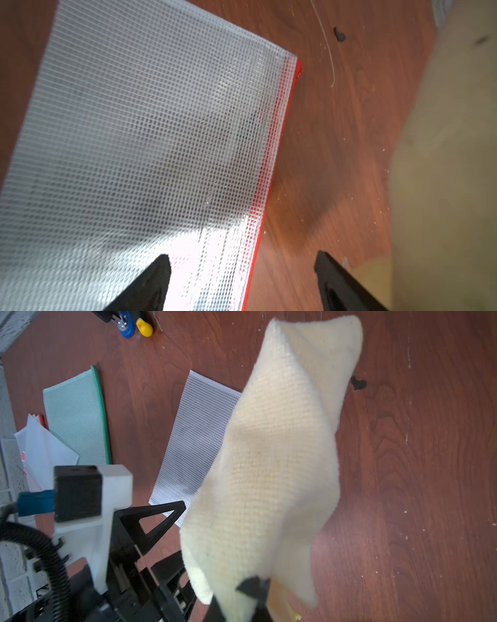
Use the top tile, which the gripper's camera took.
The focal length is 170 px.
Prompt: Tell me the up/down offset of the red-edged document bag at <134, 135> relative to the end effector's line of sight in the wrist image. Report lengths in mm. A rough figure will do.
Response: 45 up

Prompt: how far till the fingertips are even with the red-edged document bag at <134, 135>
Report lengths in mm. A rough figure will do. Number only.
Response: 57

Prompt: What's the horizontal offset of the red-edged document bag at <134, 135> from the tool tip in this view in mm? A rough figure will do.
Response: 81 to the left

